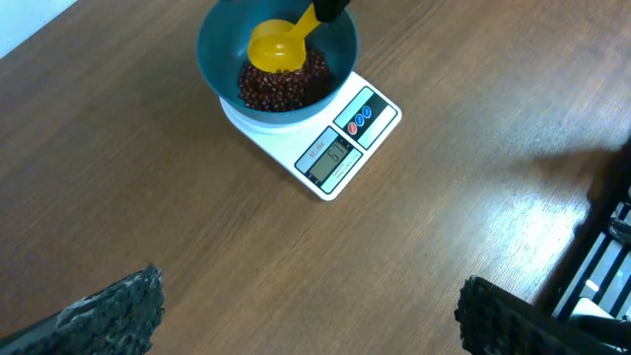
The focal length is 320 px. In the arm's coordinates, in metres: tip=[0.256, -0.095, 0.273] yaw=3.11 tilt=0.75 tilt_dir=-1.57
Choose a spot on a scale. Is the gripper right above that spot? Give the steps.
Scale: at (340, 148)
Where the gripper would land: (321, 278)
Gap right in the image ≈ 0.022 m
Gap up in the image ≈ 0.153 m
Image right, in the arm's axes = (cos(yaw), sin(yaw)) = (cos(3.11), sin(3.11)) = (-1.000, 0.032)
Image up, in the arm's axes = (-sin(yaw), cos(yaw)) = (-0.032, -1.000)
Move = gap right × image right + gap up × image up = 0.022 × (-1.000, 0.032) + 0.153 × (-0.032, -1.000) = (-0.027, -0.152) m
Target = tip + move = (0.256, -0.095) + (-0.027, -0.152) = (0.229, -0.247) m
Distance to move = √((-0.027)² + (-0.152)²) = 0.154 m
Lined up (within 0.02 m)? 0.154 ≥ 0.02, so no
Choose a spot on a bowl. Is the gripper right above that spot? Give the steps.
Bowl: at (222, 39)
Where the gripper would land: (321, 278)
Gap right in the image ≈ -0.115 m
Gap up in the image ≈ 0.262 m
Image right, in the arm's axes = (cos(yaw), sin(yaw)) = (cos(3.11), sin(3.11)) = (-1.000, 0.032)
Image up, in the arm's axes = (-sin(yaw), cos(yaw)) = (-0.032, -1.000)
Move = gap right × image right + gap up × image up = -0.115 × (-1.000, 0.032) + 0.262 × (-0.032, -1.000) = (0.107, -0.266) m
Target = tip + move = (0.256, -0.095) + (0.107, -0.266) = (0.363, -0.361) m
Distance to move = √(0.107² + (-0.266)²) = 0.287 m
Lined up (within 0.02 m)? 0.287 ≥ 0.02, so no
